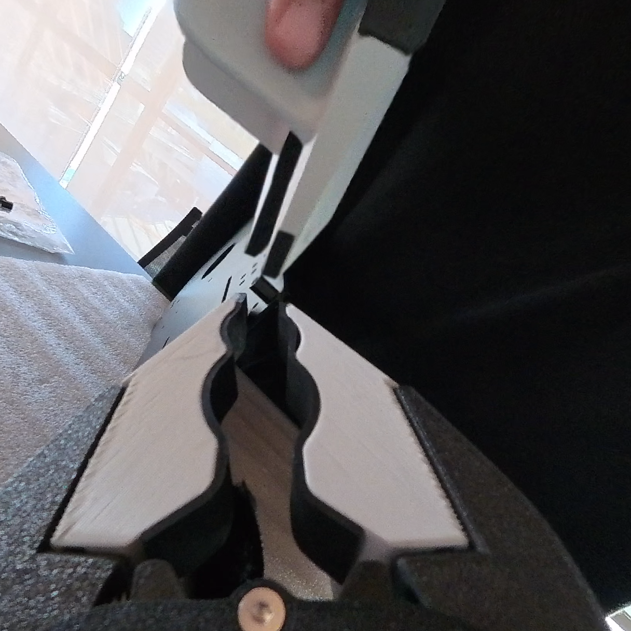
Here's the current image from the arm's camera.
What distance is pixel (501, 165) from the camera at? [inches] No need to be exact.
11 in
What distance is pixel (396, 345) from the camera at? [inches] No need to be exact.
12 in
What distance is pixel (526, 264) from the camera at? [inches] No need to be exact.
11 in
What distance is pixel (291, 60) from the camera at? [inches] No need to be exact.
4 in
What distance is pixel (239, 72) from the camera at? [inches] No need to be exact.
4 in
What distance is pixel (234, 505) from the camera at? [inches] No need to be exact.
9 in
